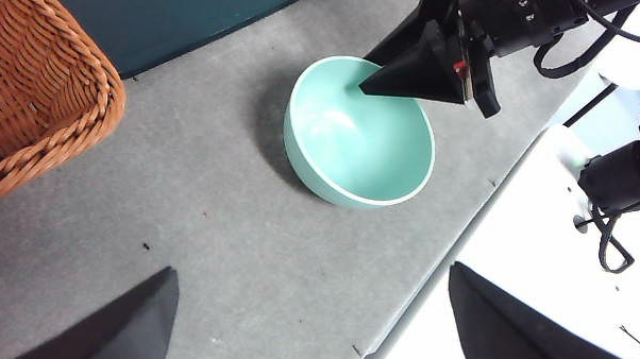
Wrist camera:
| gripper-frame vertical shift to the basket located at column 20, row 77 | 16 millimetres up. |
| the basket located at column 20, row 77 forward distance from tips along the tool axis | 191 millimetres. |
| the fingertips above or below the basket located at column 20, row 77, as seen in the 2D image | Below. |
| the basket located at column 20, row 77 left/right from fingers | 181 millimetres to the left. |
